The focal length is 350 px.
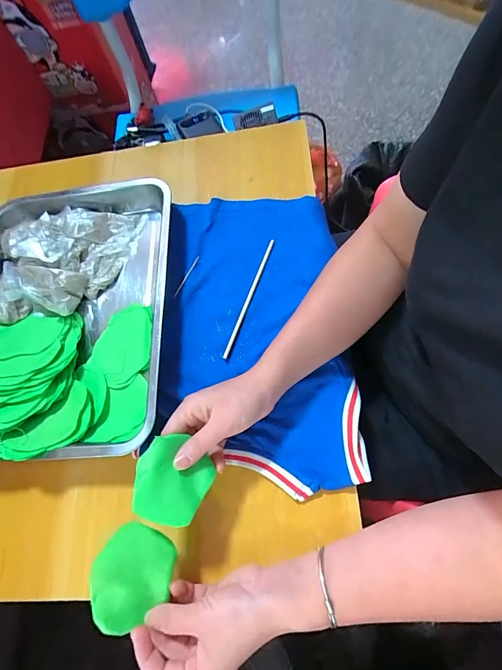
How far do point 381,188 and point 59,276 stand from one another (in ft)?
1.622

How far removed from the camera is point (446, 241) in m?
0.259

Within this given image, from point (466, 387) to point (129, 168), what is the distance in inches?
26.70

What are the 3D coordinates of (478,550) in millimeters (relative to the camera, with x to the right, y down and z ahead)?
(179, 169, 272)

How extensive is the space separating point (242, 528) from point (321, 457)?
10.4 cm

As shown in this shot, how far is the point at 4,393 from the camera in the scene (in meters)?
0.395

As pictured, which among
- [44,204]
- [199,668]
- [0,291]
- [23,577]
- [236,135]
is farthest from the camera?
[236,135]

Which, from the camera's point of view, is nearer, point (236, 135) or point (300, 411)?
point (300, 411)

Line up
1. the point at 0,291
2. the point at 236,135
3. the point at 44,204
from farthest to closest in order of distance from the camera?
the point at 236,135, the point at 44,204, the point at 0,291

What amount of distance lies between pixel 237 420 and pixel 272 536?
4.83 inches

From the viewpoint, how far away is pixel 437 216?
10.31 inches

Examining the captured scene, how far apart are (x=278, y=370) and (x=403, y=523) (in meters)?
0.176

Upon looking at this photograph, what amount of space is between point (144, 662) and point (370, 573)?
7.64 inches

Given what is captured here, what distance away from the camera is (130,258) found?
49.6 centimetres

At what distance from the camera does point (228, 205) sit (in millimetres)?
500

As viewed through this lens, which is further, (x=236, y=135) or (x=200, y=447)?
(x=236, y=135)

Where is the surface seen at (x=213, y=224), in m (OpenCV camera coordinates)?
(-0.053, -0.156, 0.489)

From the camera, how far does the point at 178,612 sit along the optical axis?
28.6 centimetres

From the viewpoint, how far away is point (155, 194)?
49.8 centimetres

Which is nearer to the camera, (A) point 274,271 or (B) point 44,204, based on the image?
(A) point 274,271

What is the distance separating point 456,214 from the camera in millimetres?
249

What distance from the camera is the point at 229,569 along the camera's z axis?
32.8cm

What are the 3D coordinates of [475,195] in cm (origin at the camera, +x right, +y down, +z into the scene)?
(15.4, -9.5, 23.7)
